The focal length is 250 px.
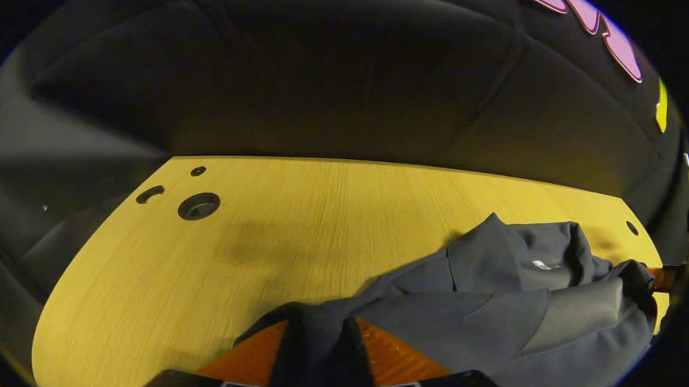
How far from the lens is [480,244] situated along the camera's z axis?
0.683ft

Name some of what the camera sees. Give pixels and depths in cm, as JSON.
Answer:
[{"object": "grey collared garment", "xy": [511, 301], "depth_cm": 15.6}, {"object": "wooden table", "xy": [309, 231], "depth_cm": 23.6}]

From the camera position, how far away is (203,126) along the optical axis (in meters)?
0.29

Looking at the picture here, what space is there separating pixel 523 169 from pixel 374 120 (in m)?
0.27

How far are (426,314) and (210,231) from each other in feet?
0.72

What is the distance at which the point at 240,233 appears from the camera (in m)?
0.23

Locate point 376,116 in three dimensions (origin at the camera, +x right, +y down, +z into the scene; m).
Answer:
(0.038, -0.102, 0.276)

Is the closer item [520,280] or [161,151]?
[520,280]

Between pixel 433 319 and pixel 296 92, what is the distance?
10.70 inches

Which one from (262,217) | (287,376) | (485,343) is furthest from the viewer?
(262,217)

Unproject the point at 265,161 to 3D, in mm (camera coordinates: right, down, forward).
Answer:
(-113, -54, 342)

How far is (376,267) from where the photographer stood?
0.21m

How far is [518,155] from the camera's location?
1.007 feet

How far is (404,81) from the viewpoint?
0.751ft

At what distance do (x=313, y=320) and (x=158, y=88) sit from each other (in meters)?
0.33

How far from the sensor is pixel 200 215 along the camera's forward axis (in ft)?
0.81

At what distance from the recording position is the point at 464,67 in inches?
7.94

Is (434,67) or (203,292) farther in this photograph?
(434,67)
